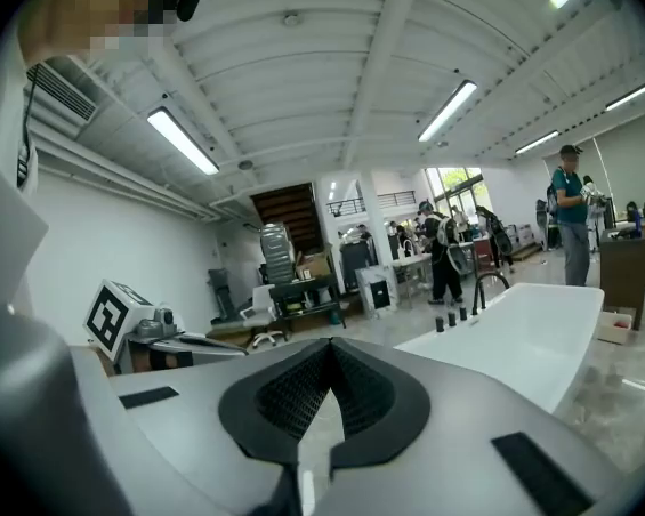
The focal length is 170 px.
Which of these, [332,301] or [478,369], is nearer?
[478,369]

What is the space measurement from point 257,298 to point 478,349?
9.697ft

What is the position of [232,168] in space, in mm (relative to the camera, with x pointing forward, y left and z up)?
(2392, 1444, 1403)

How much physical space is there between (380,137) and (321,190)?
4.919 ft

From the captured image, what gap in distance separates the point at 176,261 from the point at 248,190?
5.951ft

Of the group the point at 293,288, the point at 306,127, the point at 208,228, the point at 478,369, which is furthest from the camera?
the point at 208,228

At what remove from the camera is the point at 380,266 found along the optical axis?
2730 millimetres

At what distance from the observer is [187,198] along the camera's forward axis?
8.415 ft

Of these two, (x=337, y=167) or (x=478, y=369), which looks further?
(x=337, y=167)

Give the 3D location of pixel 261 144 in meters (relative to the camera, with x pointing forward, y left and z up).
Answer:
(2.208, 0.915, 1.666)

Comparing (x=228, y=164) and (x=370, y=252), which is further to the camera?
(x=370, y=252)

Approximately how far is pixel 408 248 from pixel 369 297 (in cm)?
127.8

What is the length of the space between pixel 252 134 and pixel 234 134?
0.800ft

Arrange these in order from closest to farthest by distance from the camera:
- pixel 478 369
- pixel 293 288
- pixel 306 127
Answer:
pixel 478 369
pixel 306 127
pixel 293 288

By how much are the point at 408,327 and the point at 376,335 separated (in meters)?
0.458

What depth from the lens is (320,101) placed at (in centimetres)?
162.7

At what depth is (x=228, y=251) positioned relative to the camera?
403.3 cm

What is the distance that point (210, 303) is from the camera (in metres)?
3.258

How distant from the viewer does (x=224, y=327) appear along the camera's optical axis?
115.02 inches

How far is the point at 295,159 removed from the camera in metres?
2.831

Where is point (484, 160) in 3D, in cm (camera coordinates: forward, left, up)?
(304.3, -422.2, 256.5)

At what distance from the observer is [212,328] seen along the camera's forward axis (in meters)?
3.010

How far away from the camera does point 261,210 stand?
3.656 metres
